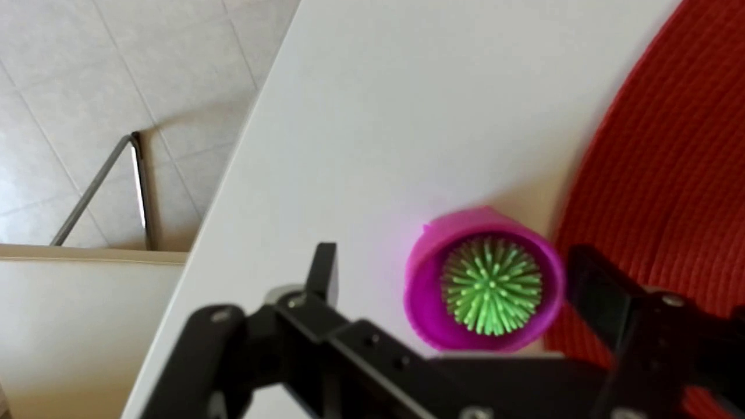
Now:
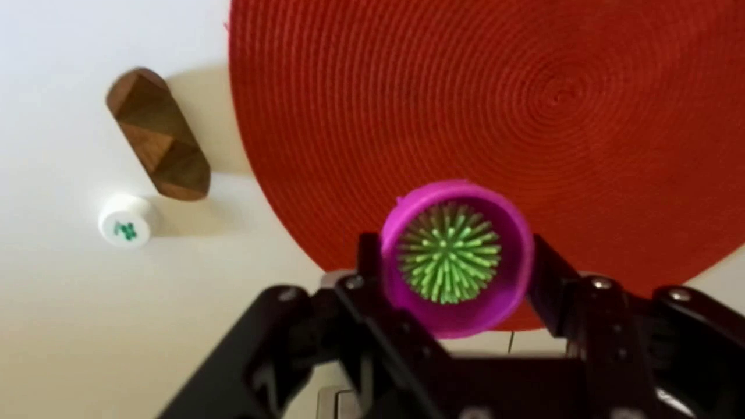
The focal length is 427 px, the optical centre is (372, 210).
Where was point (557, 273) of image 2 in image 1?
on the gripper
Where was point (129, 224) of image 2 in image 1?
out of view
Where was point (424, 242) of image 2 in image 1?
moved
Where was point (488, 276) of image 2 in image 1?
moved
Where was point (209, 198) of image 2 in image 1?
out of view
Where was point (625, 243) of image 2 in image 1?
out of view
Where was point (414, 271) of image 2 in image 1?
moved
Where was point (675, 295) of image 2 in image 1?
on the gripper
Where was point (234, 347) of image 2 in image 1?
on the gripper
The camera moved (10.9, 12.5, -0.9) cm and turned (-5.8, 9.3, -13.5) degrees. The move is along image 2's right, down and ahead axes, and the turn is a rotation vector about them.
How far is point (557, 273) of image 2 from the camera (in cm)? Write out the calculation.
Match in image 1: it moves with the camera, so can't triangulate
Depth ≈ 13.3 cm
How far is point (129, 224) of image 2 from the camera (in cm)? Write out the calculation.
Match in image 1: out of view, so can't triangulate
Depth ≈ 25.9 cm
